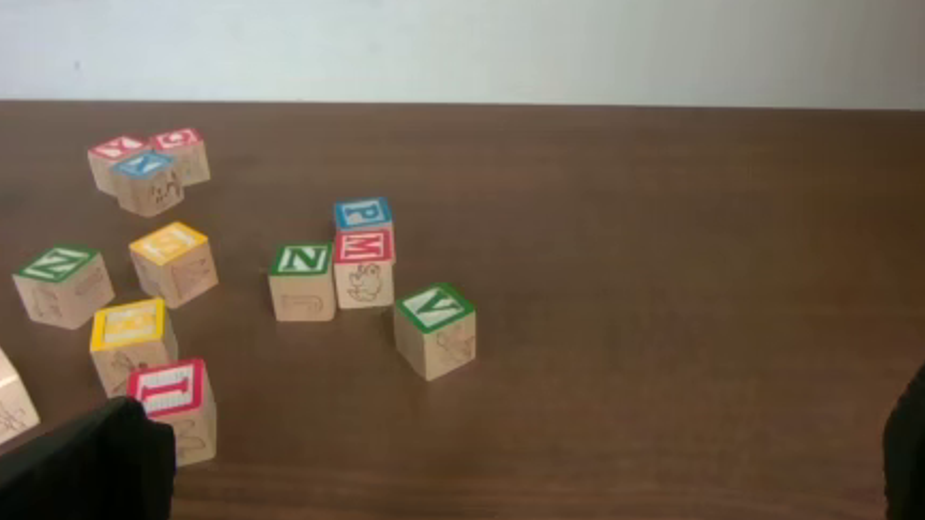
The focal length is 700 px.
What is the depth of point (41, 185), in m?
0.489
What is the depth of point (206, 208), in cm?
46.4
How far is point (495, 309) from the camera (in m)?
0.381
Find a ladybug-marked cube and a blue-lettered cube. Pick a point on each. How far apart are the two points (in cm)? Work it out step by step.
Ladybug-marked cube: at (63, 283), depth ~ 34.8 cm
Blue-lettered cube: at (148, 189), depth ~ 45.0 cm
Difference across the image ~ 4.8 cm
Depth difference = 45.0 - 34.8 = 10.2 cm
Straight-line distance = sqrt(difference across the image**2 + depth difference**2) = sqrt(4.8**2 + 10.2**2) = 11.3 cm
